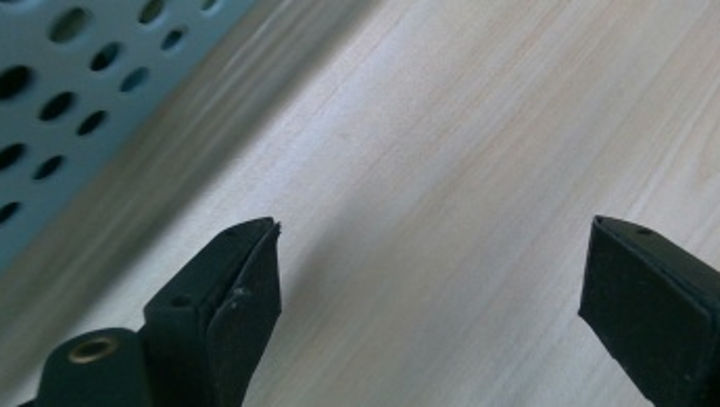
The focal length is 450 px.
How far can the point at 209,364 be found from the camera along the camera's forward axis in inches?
2.60

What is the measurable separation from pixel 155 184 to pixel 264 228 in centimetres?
6.6

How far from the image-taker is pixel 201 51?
13.8 cm

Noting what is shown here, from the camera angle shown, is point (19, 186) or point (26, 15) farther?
point (19, 186)

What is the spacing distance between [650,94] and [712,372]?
12.9 centimetres

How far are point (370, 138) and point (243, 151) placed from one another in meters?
0.041

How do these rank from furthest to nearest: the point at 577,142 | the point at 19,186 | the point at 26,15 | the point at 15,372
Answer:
1. the point at 577,142
2. the point at 15,372
3. the point at 19,186
4. the point at 26,15

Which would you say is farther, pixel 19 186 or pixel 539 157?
pixel 539 157

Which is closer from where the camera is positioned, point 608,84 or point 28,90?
point 28,90

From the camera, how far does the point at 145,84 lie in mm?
126

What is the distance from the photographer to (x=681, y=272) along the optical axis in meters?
0.070

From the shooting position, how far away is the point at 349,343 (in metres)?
0.143

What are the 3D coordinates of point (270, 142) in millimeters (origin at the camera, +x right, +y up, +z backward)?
(-28, 19, -146)

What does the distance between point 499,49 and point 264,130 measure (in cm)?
8.5

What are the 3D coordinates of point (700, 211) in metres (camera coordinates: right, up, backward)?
(0.124, -0.003, -0.157)

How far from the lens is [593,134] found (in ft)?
0.512

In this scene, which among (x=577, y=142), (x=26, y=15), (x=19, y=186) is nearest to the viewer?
(x=26, y=15)

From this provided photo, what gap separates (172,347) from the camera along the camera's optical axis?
0.066m

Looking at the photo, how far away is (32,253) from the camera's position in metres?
0.137

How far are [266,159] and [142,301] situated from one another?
0.056 metres

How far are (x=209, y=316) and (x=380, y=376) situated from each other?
9.0 cm

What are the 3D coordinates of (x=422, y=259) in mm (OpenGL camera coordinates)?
(21, -19, -147)

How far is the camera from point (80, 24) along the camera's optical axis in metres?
0.093
